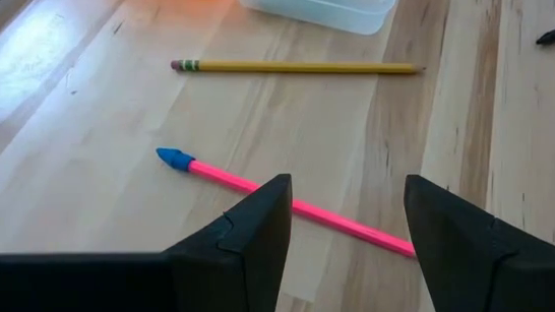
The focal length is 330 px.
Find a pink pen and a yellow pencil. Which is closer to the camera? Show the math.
Pink pen: at (180, 161), depth ≈ 20.6 cm
Yellow pencil: at (182, 65), depth ≈ 24.4 cm
Depths: 20.6 < 24.4
Closer to the camera: pink pen
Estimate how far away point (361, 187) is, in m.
0.21
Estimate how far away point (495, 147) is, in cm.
22.5
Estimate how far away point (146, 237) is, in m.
0.19
